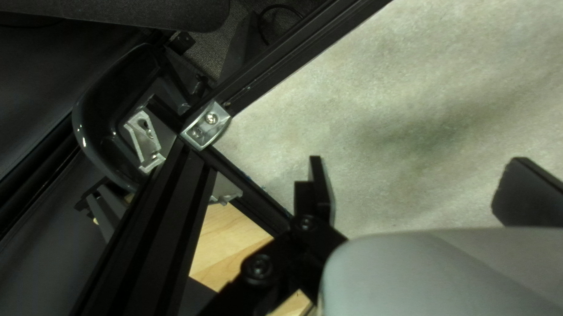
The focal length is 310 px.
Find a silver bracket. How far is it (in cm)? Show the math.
Position in the image: (208, 123)
Edges: (188, 142), (223, 108)
Size in the image = sqrt((223 - 188)^2 + (142 - 108)^2) = 49 px
True size ≈ 3.4 cm
Depth = focal length * true size / size in the image = 310 * 3.4 / 49 = 21.5 cm
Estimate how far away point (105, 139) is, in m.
0.229
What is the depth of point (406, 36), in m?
0.196
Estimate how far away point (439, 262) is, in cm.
7.3
